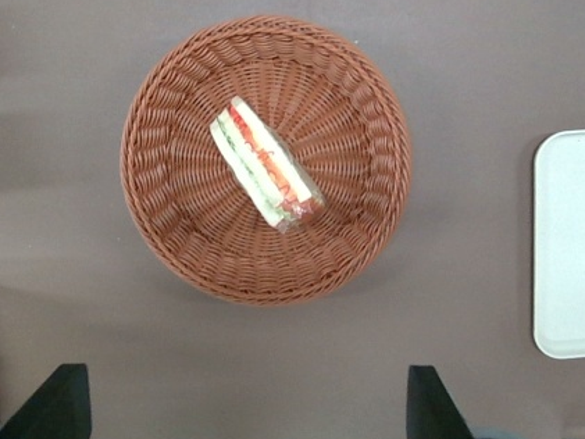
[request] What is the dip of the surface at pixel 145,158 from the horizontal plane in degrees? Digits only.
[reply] 58
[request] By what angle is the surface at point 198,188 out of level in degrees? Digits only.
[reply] 2
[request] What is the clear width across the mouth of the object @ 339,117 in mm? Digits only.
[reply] 274
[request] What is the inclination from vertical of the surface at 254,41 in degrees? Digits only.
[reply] 27
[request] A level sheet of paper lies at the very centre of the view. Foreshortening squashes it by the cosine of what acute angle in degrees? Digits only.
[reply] 13
